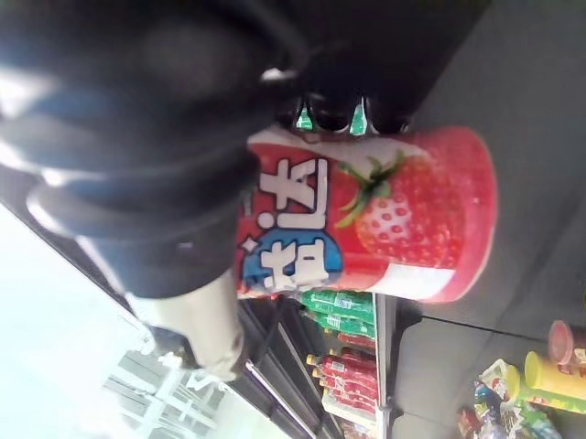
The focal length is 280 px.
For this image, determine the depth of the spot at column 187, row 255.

69 mm.

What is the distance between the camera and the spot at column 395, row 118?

130 mm.

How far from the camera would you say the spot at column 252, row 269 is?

86 mm.

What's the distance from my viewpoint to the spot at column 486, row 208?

92 mm.

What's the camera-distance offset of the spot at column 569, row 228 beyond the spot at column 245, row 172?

353 mm.

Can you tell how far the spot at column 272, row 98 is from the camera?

71 mm.

